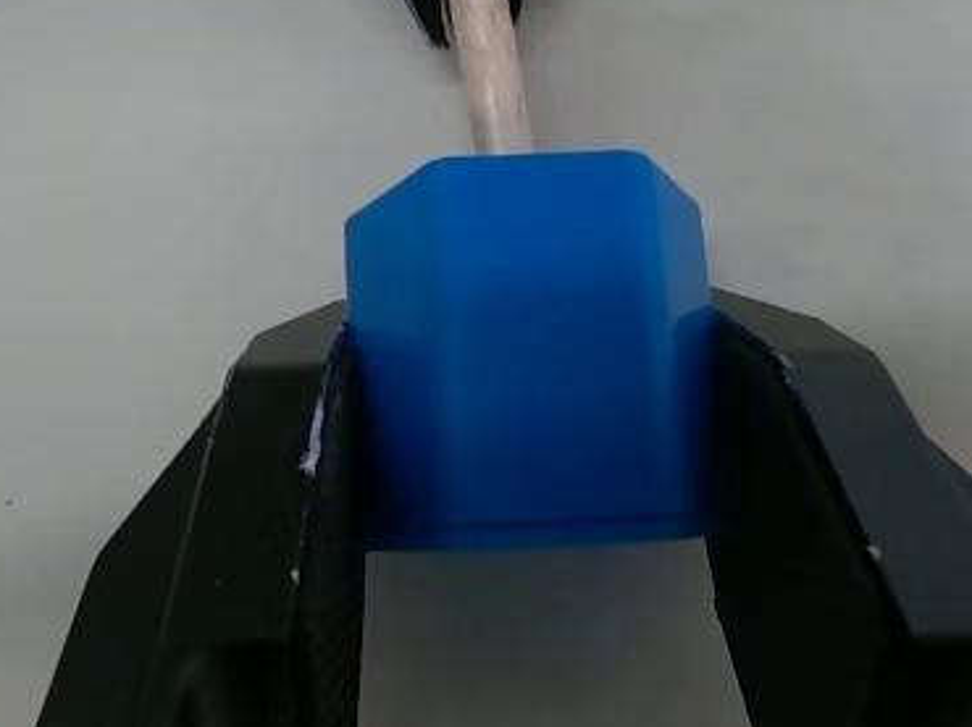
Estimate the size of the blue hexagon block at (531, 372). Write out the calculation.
True size ≈ 2.9 cm
Edge pixels: (521, 155), (539, 541)
Size in pixels = √((539 − 521)² + (541 − 155)²) = 386 px
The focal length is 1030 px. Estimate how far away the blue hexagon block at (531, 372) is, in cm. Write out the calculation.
Depth = focal length × true size / size in pixels = 1030 × 2.9 / 386 = 7.7 cm
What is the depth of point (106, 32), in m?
0.112
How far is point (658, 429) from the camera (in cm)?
7.5
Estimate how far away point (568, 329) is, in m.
0.077
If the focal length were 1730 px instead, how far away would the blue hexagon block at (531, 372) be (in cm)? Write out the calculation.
Depth = focal length × true size / size in pixels = 1730 × 2.9 / 386 = 13.0 cm
